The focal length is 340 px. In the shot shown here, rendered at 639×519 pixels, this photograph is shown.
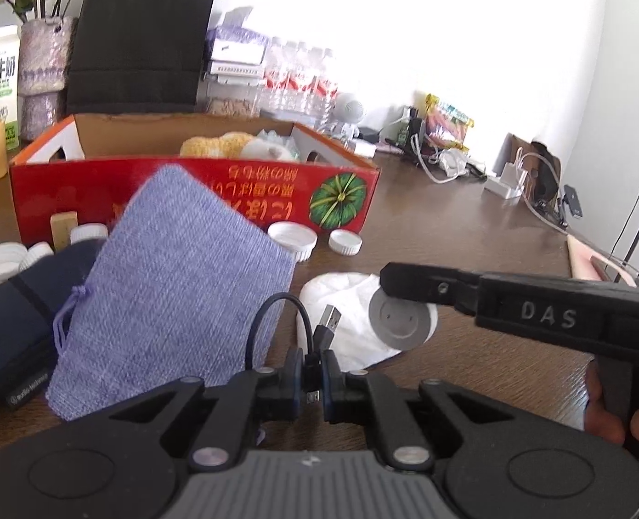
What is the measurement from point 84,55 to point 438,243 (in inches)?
25.71

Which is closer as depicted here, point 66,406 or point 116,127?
point 66,406

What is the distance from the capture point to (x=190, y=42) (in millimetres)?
490

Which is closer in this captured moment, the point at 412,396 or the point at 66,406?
the point at 412,396

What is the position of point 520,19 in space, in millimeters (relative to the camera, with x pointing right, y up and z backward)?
(701, 844, -819)

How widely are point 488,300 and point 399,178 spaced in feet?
1.82

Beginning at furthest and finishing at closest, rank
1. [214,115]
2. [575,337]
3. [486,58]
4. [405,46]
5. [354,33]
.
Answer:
[486,58], [405,46], [354,33], [214,115], [575,337]

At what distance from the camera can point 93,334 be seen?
4.84 inches

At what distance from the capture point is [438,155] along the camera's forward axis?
0.79 m

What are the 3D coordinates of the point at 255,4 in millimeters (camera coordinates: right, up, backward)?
(-134, 550, -580)

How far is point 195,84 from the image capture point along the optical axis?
537 millimetres

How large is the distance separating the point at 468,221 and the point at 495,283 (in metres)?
0.44

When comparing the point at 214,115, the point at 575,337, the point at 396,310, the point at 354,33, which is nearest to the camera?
the point at 575,337

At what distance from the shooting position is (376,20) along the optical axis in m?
0.69

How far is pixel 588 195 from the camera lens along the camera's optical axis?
4.190ft

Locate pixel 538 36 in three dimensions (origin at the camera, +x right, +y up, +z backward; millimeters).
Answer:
(821, 845, -882)

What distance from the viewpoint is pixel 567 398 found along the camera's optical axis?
205 mm

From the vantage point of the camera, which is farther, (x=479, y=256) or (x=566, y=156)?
(x=566, y=156)

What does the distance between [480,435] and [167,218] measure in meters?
0.15

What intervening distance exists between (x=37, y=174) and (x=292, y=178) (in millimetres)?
208

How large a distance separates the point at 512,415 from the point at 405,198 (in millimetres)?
478

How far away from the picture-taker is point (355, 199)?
1.059 ft

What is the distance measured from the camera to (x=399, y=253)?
1.115 feet
